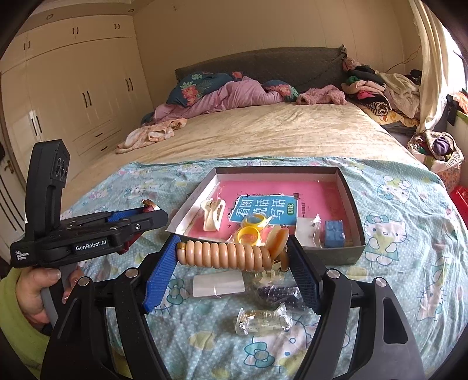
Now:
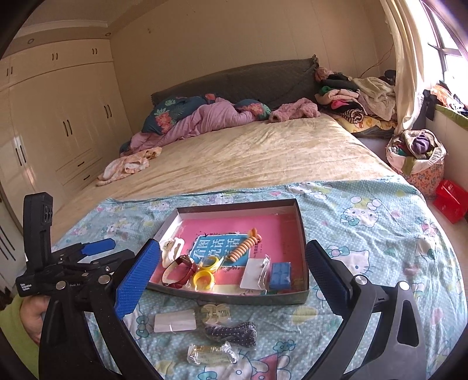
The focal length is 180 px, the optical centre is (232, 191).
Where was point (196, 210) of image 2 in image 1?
[235, 171]
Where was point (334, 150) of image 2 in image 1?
[364, 134]
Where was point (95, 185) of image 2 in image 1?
[115, 153]
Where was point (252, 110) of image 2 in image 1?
[280, 90]
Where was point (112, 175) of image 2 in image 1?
[134, 143]
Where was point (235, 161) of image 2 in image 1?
[268, 133]
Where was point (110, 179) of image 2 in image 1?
[132, 146]
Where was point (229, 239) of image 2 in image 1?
[274, 200]
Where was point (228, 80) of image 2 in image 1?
[255, 60]
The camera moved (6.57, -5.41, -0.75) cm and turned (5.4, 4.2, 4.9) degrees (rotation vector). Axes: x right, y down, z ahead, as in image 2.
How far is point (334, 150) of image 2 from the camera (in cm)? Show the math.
Match in image 1: (364, 134)
Lens distortion: too large to triangulate
Estimated depth ≈ 65.8 cm
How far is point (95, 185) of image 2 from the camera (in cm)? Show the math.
Match in image 1: (115, 153)
Lens distortion: too large to triangulate
Estimated depth ≈ 102.9 cm
